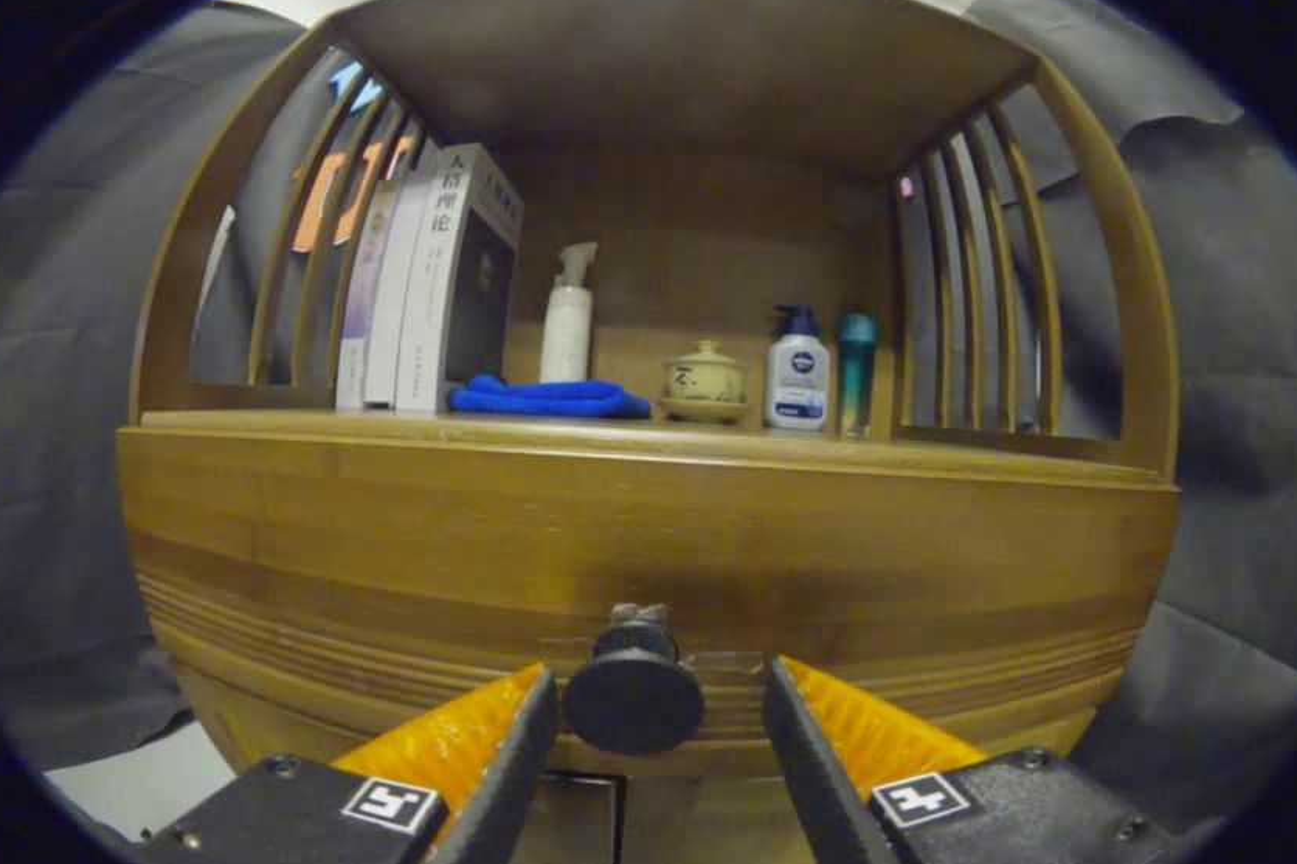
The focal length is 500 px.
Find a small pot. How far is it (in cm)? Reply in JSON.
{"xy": [700, 377], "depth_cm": 41.9}
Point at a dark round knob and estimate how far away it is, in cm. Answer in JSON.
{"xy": [630, 692], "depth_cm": 10.9}
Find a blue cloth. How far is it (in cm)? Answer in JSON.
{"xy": [590, 397], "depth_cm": 35.3}
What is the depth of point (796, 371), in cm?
46.0
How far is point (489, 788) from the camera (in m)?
0.08
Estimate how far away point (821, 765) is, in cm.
8.6
